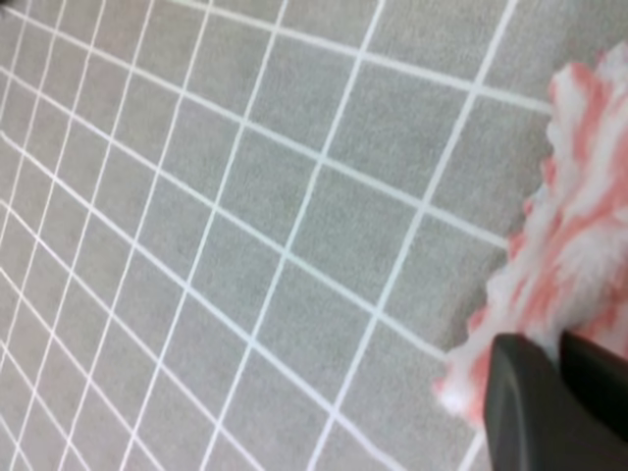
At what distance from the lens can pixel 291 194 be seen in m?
0.225

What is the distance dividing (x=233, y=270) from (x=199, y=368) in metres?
0.045

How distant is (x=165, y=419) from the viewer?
264 millimetres

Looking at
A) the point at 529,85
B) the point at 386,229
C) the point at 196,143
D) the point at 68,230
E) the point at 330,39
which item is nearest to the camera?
the point at 529,85

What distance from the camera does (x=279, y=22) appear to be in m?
0.235

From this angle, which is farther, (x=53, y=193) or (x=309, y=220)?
(x=53, y=193)

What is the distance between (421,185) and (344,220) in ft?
0.102

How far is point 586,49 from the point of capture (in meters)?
0.162

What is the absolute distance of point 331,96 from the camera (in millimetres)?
216

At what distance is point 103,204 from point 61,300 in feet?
0.204

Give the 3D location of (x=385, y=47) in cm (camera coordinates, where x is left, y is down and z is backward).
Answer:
(-2.8, -6.9, -20.3)

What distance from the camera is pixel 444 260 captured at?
0.184 meters

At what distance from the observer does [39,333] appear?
338 millimetres

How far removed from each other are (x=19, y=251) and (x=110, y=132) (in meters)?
0.108

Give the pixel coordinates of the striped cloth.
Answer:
(579,236)

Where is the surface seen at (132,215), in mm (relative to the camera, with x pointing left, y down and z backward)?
(82, -18, -289)

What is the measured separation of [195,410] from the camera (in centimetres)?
25.2

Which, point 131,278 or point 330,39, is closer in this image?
point 330,39
